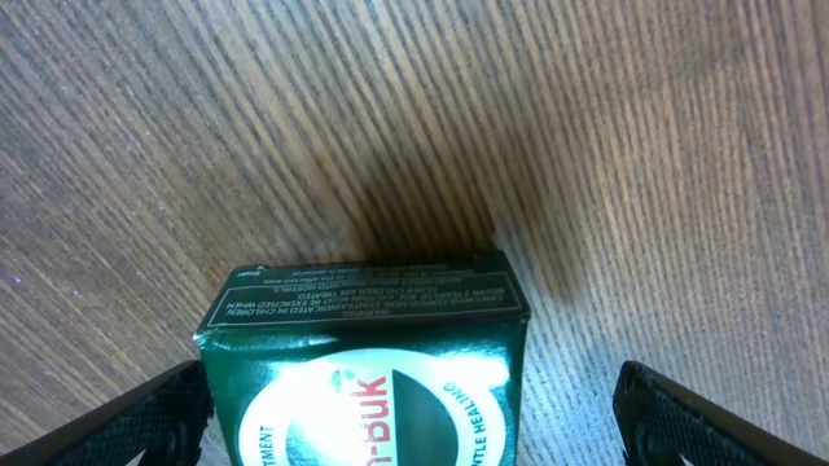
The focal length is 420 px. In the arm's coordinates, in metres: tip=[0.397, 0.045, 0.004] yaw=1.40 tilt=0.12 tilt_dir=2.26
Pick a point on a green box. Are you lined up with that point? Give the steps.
Green box: pixel (364, 354)
Where the gripper would land: (411, 382)
Gap right in the image: about -0.009 m
Gap up in the image: about 0.017 m
Image right, in the arm's axes = (cos(yaw), sin(yaw)) = (cos(1.40), sin(1.40)) = (0.170, 0.985)
Image up, in the arm's axes = (-sin(yaw), cos(yaw)) = (-0.985, 0.170)
Move = gap right * image right + gap up * image up = -0.009 * (0.170, 0.985) + 0.017 * (-0.985, 0.170) = (-0.018, -0.006) m
New position = tip + move = (0.397, 0.045) + (-0.018, -0.006) = (0.379, 0.039) m
Length of the move = sqrt((-0.018)^2 + (-0.006)^2) = 0.019 m
Lined up (within 0.02 m)? 0.019 < 0.02, so yes
